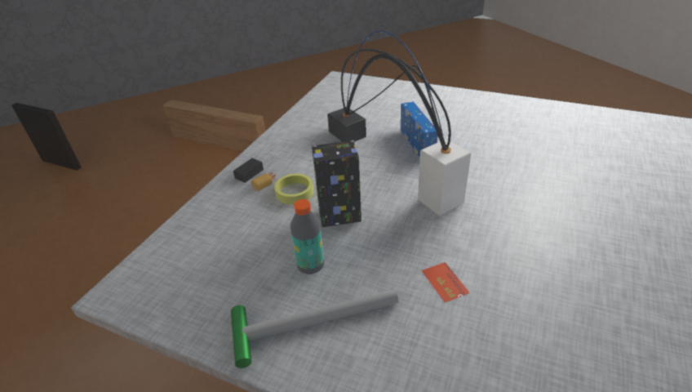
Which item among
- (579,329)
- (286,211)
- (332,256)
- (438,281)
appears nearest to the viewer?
(579,329)

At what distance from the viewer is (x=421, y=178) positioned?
1.012 meters

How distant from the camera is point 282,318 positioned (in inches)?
30.95

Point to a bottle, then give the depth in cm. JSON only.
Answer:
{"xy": [307, 238], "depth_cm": 83.6}

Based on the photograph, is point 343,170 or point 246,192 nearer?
point 343,170

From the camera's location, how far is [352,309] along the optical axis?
798 mm

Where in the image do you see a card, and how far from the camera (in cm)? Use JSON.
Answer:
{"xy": [445, 282], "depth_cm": 86.1}

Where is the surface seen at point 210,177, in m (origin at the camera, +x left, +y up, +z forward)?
(0.849, 0.115, 2.837)

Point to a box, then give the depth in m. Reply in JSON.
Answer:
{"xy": [248, 170], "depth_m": 1.145}

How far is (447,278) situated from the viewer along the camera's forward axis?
2.843 ft

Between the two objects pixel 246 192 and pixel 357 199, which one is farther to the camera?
pixel 246 192

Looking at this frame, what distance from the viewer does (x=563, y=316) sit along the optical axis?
0.788 meters

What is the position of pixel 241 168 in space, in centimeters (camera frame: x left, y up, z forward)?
(26.6, 6.9, 115.3)

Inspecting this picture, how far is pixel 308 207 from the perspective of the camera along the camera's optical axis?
0.815 m

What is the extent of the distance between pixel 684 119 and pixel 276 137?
115.7 cm

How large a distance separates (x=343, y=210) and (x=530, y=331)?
16.91 inches

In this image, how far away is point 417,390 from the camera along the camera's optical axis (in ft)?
2.285

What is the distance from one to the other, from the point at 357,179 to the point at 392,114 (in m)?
0.516

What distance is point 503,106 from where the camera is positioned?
4.572 feet

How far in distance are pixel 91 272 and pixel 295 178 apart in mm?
1647
